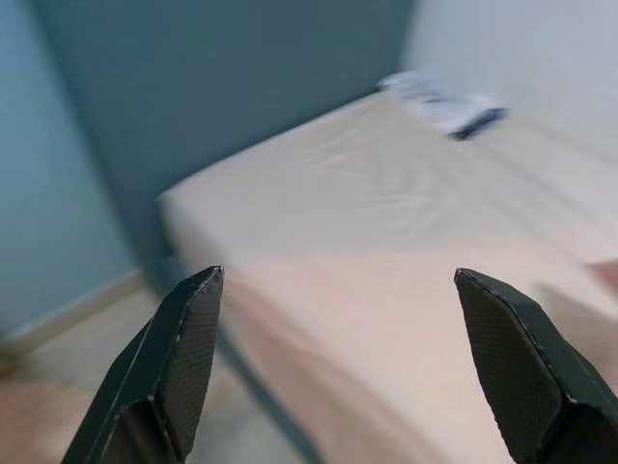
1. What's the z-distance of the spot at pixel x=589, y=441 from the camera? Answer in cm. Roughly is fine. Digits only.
7
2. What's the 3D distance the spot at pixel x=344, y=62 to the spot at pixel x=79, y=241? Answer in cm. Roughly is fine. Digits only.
72
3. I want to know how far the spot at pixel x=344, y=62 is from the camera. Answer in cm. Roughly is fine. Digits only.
93
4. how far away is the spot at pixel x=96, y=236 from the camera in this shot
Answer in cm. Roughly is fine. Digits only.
85
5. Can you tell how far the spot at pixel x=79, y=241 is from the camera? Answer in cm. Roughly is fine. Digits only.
83
